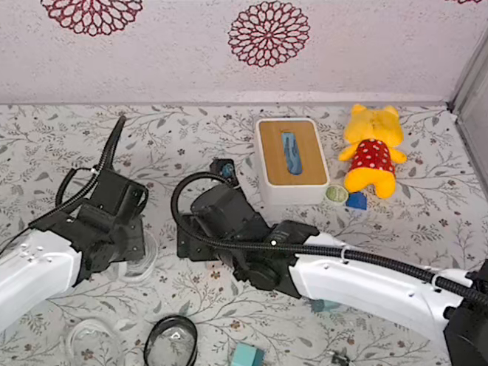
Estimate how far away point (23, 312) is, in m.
0.558
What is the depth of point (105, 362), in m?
0.878
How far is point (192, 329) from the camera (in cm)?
88.1
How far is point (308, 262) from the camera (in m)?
0.592
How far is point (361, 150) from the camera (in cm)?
108.0
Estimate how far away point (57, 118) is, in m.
1.225
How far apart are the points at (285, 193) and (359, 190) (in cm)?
15.5
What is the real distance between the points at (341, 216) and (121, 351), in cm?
48.3
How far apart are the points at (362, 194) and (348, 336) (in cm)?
29.9
